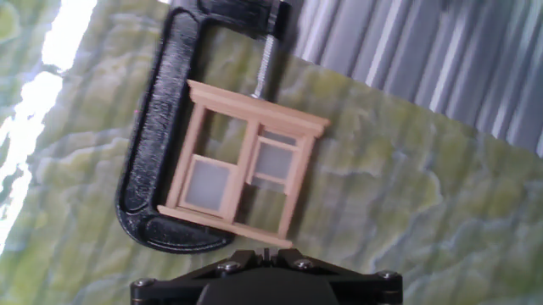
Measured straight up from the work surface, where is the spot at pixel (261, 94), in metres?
It's 0.020 metres up.

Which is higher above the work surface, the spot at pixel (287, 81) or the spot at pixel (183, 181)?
The spot at pixel (183, 181) is higher.

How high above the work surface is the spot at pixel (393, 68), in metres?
It's 0.000 metres up.

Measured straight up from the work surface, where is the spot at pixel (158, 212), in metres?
Its height is 0.019 metres.

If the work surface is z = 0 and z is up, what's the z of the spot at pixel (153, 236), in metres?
Its height is 0.016 metres.

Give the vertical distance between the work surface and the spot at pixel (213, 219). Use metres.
It's 0.026 metres up.

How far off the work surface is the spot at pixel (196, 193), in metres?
Its height is 0.017 metres.

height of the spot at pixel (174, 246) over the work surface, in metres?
It's 0.017 metres up.

